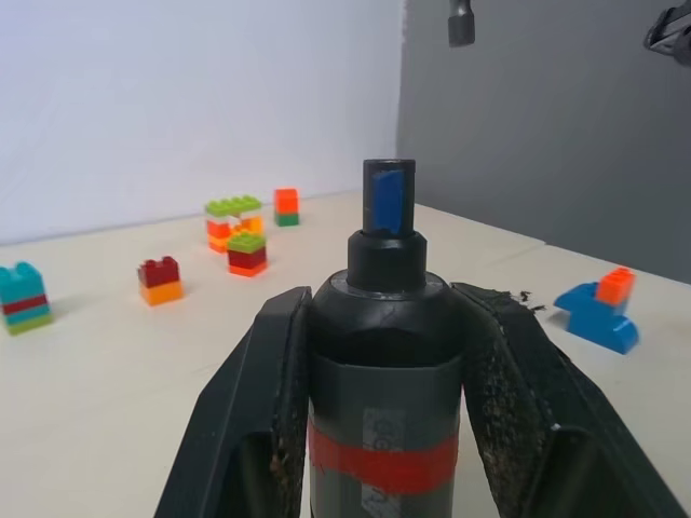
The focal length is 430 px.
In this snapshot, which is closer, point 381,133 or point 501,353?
point 501,353

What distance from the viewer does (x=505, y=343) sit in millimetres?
69

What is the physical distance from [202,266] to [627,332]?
0.413 metres

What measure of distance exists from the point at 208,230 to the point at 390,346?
1.591 feet

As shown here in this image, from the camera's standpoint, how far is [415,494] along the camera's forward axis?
8.7 centimetres

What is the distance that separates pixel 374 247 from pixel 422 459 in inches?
1.73

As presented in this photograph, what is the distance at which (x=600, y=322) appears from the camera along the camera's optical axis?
340 millimetres

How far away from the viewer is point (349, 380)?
8.2cm

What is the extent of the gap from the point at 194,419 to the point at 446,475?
0.188 ft

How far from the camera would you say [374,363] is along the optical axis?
81 millimetres

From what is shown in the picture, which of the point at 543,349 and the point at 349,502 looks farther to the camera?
the point at 349,502

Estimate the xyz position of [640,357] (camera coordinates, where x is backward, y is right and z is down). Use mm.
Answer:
(-327, 230, 76)

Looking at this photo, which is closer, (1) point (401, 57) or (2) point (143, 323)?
(2) point (143, 323)

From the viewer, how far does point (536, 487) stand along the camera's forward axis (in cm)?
6.3

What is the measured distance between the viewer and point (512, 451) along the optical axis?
0.067 meters

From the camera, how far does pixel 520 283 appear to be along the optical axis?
0.449 m

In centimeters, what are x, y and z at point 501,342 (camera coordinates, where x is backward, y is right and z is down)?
(-7.0, 2.6, 1.4)
